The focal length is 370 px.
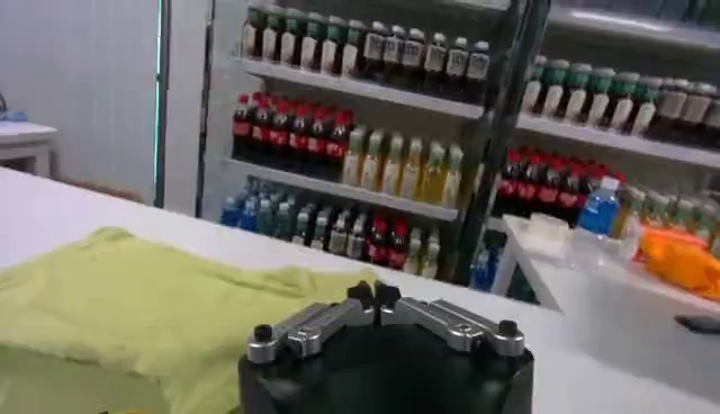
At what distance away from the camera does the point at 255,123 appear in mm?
1348

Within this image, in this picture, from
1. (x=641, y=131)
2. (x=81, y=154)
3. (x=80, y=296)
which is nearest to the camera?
(x=80, y=296)

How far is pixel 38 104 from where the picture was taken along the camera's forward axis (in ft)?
6.908

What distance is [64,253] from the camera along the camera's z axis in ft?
1.592

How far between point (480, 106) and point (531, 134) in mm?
335

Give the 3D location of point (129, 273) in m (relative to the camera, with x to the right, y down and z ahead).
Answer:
(-0.300, 0.076, 0.472)

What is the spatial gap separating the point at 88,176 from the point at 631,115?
8.812ft

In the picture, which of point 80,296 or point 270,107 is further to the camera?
point 270,107

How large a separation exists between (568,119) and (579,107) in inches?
1.91

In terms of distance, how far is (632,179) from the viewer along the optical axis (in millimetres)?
1466

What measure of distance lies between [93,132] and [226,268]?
7.028 feet

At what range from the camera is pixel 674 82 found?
1.167m

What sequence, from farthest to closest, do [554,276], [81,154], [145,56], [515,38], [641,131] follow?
[81,154] > [145,56] > [641,131] > [515,38] > [554,276]

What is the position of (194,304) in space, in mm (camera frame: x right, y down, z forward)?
(-201, 106, 438)

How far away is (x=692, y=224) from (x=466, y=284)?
2.588 ft

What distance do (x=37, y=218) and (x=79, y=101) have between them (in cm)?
196.3

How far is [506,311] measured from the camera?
57.4cm

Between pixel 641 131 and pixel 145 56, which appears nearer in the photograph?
pixel 641 131

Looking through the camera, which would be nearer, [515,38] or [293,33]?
[515,38]

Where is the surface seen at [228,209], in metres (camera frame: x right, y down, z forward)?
(-0.516, -0.017, 1.417)

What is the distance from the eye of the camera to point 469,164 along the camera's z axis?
49.46 inches

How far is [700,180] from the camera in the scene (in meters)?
1.467

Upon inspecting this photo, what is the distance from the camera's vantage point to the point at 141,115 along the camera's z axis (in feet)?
6.615
